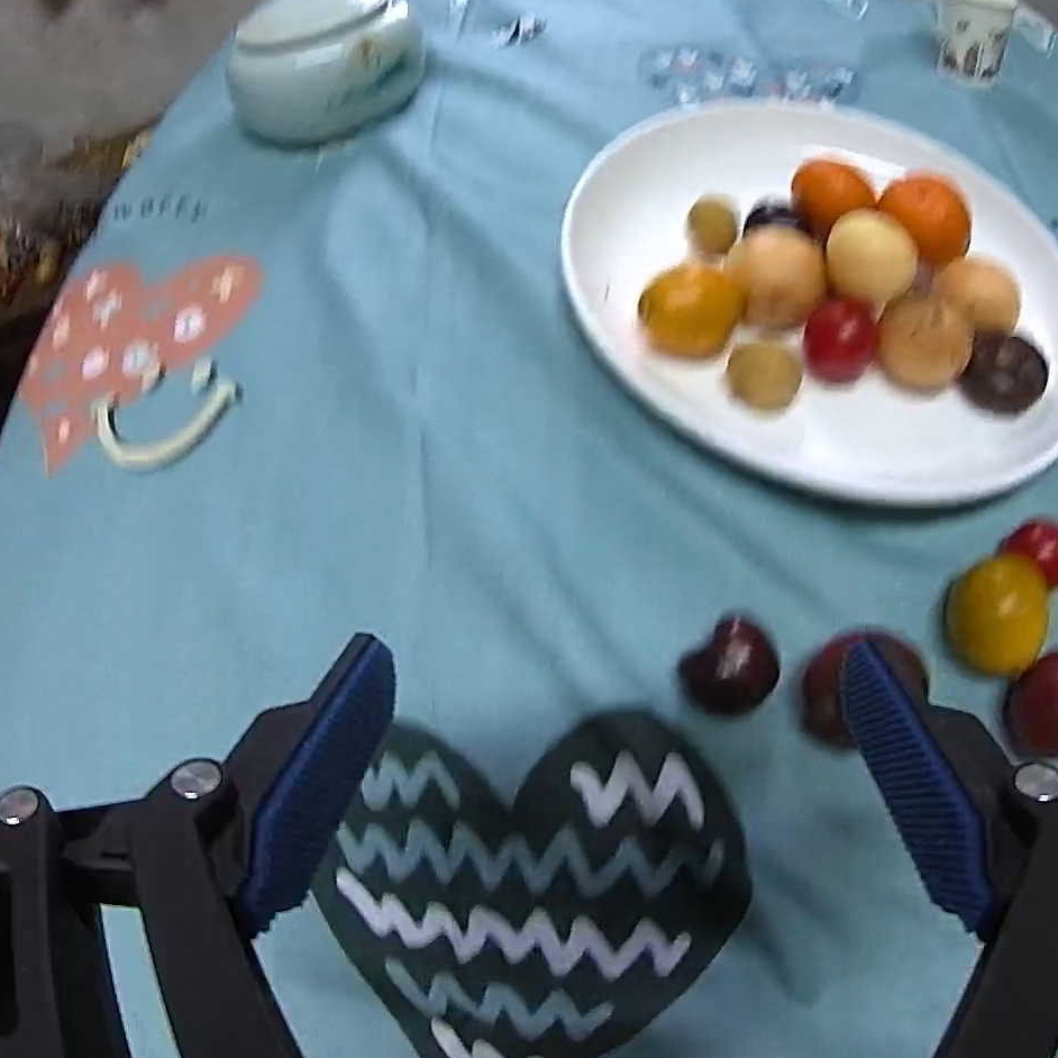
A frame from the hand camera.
Input: which one is shorter in length in real life, the paper cup or the dark maroon fruit located at <730, 674>?
Output: The dark maroon fruit
Input: In the wrist camera image, does the dark maroon fruit located at <730, 674> need to be moved right or left to be at the paper cup?
Output: Right
Input: The white plate located at <868, 440> doesn't move. Which direction in the frame, up or down, does the dark maroon fruit located at <730, 674> have to travel to reach it?
Output: Up
Input: Tell me whether the dark maroon fruit located at <730, 674> needs to go down or up in the image to reach the paper cup.
Output: Up
Input: Relative to the white plate located at <868, 440>, is the paper cup farther from or closer to the camera?
Output: Farther
Input: which direction in depth does the dark maroon fruit located at <730, 674> travel to get to the paper cup: farther from the camera or closer to it?
Output: Farther
